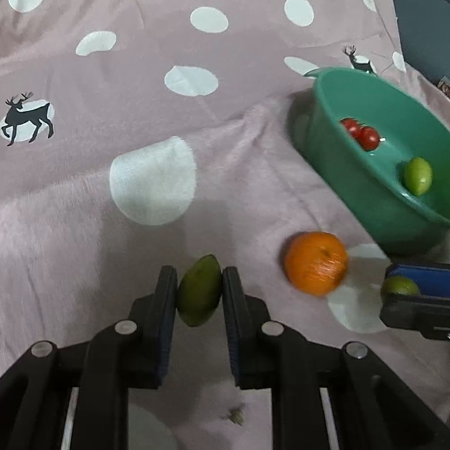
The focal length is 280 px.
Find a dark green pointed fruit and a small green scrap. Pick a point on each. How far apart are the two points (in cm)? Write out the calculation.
Dark green pointed fruit: pixel (200, 296), depth ~ 10.9 cm
Small green scrap: pixel (236, 415), depth ~ 13.1 cm
Offset in the image plane ~ 9.1 cm
Depth offset = 13.1 - 10.9 = 2.2 cm
Total distance = sqrt(offset in the image plane**2 + depth offset**2) = sqrt(9.1**2 + 2.2**2) = 9.4 cm
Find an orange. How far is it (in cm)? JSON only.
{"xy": [314, 268], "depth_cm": 16.1}
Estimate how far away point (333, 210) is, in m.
0.193
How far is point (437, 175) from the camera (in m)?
0.242
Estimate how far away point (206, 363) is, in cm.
15.0
